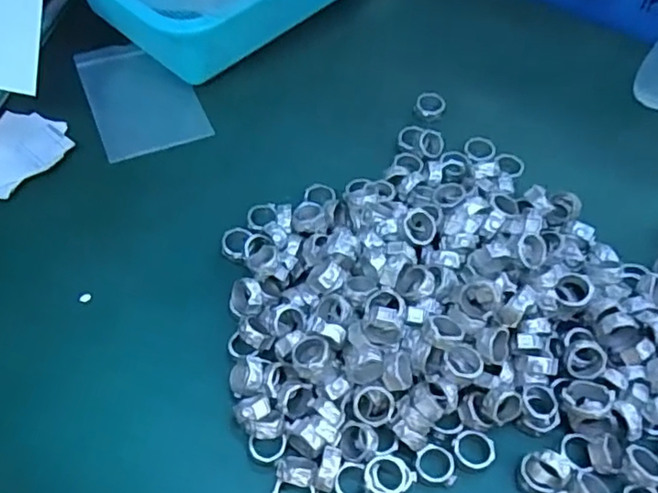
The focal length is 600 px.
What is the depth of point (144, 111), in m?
0.47
